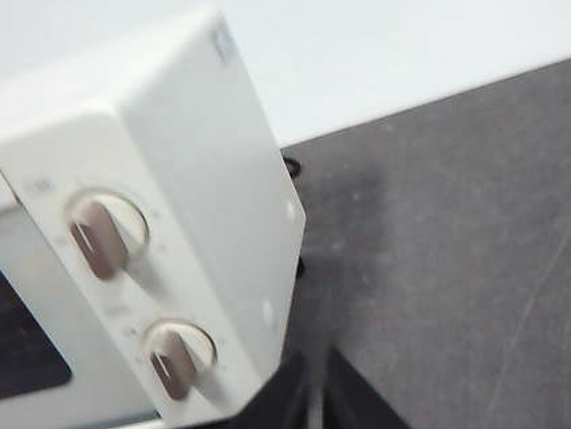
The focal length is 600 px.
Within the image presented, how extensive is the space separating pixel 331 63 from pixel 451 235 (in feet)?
1.050

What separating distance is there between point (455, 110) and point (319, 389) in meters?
0.407

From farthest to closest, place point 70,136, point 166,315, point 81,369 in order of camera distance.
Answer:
point 81,369, point 166,315, point 70,136

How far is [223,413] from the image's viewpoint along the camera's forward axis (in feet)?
1.073

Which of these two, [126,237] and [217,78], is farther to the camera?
[217,78]

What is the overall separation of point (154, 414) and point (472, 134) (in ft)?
1.328

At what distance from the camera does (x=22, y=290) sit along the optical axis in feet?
0.999

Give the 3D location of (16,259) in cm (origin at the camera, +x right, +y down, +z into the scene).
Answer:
(-12.8, 2.1, 29.5)

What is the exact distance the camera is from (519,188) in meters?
0.472

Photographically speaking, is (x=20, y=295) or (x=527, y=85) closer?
(x=20, y=295)

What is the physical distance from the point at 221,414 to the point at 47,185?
0.495 feet

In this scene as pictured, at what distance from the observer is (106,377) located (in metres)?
0.328

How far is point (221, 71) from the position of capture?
0.388 metres

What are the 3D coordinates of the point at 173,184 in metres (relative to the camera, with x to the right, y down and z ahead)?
(-0.050, -0.014, 0.276)

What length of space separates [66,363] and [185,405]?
6.7 centimetres

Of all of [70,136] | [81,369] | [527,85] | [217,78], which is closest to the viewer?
[70,136]

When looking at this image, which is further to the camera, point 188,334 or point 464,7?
point 464,7

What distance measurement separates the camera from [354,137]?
0.701 m

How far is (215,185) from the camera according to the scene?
321 mm

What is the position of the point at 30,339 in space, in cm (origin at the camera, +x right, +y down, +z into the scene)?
(-13.2, 6.5, 32.1)

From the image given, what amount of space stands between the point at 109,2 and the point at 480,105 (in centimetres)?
42.6

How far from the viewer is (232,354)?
12.07 inches

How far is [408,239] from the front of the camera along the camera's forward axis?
0.467 meters
